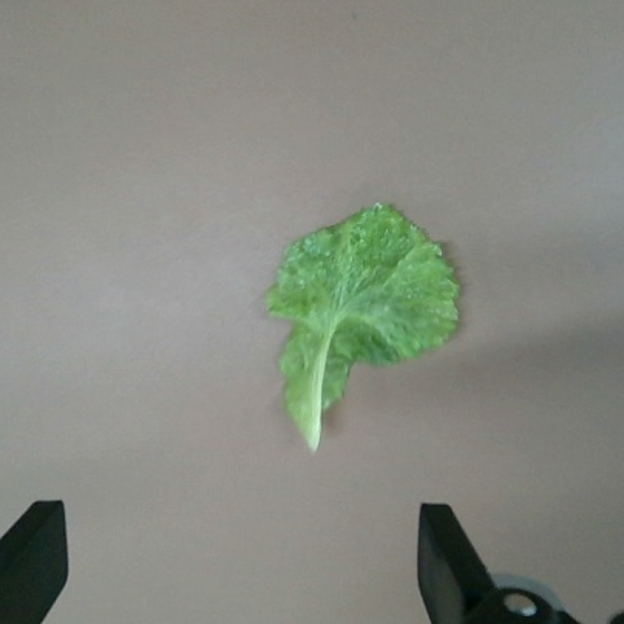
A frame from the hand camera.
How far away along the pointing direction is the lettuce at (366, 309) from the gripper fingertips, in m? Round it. 0.26 meters.
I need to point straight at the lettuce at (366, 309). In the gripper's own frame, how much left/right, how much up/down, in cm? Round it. Right: 7 centimeters / up: 4 centimeters.
